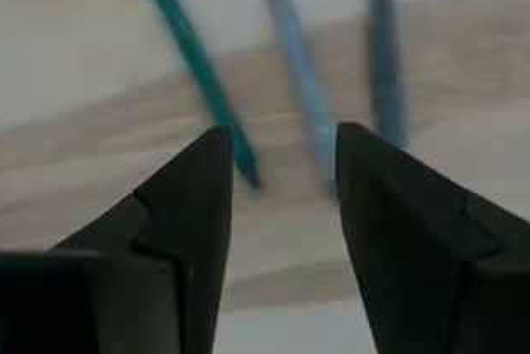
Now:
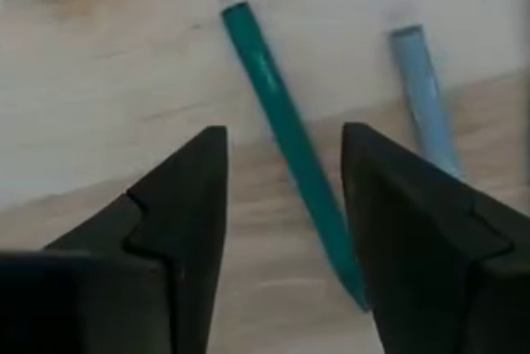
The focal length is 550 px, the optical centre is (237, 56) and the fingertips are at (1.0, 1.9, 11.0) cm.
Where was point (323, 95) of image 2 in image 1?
[221, 39]
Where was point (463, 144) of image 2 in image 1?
[320, 70]
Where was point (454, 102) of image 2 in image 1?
[312, 39]
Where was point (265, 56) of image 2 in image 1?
[180, 13]
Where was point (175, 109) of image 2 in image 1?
[117, 55]
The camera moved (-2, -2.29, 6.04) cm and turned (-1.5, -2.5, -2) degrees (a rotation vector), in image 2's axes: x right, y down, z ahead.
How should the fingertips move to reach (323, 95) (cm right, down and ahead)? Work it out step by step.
In image 1: (221, 39)
Lens distortion: small
Corrected for the turn = (221, 39) rotated by (1.5, 2.5, 2) degrees = (246, 24)
Parallax in x = 246 − 323 = -77 px
Pixels from centre = 246 − 237 = 9 px
Depth = (focal length × move right − pixels from centre × move ahead) / parallax = (550 × (-2) − 9 × 6.04) / (-77) = (-1100 − 54.36) / (-77) = -1154.36 / (-77) = 15.0 cm
Right of the camera = (x − centre x) × depth / focal length = (323 − 237) × 15.0 / 550 = 2.3 cm
Down from the camera = (y − centre y) × depth / focal length = (95 − 56) × 15.0 / 550 = 1.1 cm
Offset = (right, down, depth) − fingertips = (2.3, 1.1, 15.0) − (1.0, 1.9, 11.0) = (1.3, -0.8, 4.0) cm
Between the fingers? no
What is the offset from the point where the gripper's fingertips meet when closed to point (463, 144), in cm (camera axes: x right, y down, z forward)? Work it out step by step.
In image 1: (320, 70)
Lens distortion: small
Corrected for the turn = (320, 70) rotated by (1.5, 2.5, 2) degrees = (344, 59)
Parallax in x = 344 − 463 = -119 px
Pixels from centre = 344 − 237 = 107 px
Depth = (focal length × move right − pixels from centre × move ahead) / parallax = (550 × (-2) − 107 × 6.04) / (-119) = (-1100 − 646.28) / (-119) = -1746.28 / (-119) = 14.7 cm
Right of the camera = (x − centre x) × depth / focal length = (463 − 237) × 14.7 / 550 = 6.0 cm
Down from the camera = (y − centre y) × depth / focal length = (144 − 56) × 14.7 / 550 = 2.4 cm
Offset = (right, down, depth) − fingertips = (6.0, 2.4, 14.7) − (1.0, 1.9, 11.0) = (5.0, 0.5, 3.7) cm
Between the fingers? no
